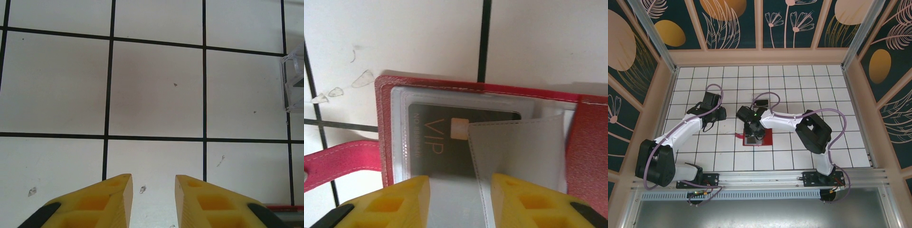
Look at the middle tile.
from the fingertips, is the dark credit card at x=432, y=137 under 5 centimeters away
yes
